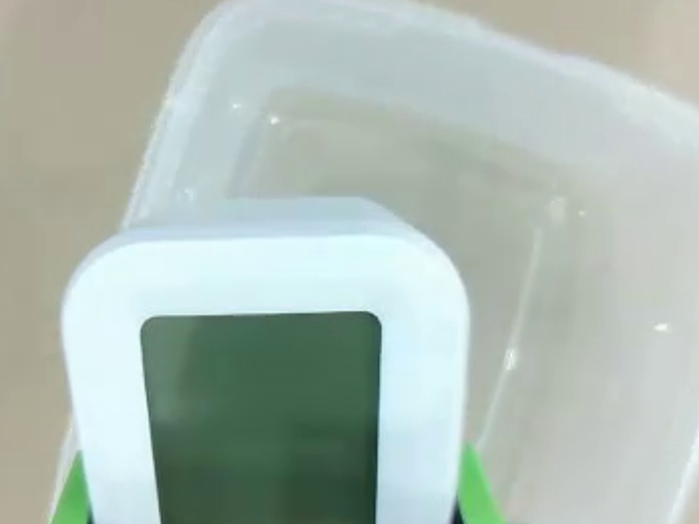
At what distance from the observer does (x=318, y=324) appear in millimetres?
107

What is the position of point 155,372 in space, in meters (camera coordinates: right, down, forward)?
(-0.029, 0.017, 0.106)

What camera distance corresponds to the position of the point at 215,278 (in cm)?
10.3

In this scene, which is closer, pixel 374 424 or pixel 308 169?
pixel 374 424

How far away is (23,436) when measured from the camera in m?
0.32

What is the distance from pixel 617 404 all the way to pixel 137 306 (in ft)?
0.76

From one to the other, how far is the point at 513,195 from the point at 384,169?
0.200ft

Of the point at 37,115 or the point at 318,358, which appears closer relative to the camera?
the point at 318,358

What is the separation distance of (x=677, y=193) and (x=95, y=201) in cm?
24.5

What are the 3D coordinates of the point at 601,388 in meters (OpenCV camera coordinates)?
(0.107, 0.053, 0.295)

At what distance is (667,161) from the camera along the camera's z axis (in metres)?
0.24

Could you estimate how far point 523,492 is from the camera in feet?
1.06

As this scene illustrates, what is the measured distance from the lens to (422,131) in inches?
12.87

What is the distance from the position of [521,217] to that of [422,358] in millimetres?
236

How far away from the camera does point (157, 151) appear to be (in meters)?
0.22

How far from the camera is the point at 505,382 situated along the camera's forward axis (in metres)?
0.34

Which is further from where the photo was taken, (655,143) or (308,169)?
(308,169)
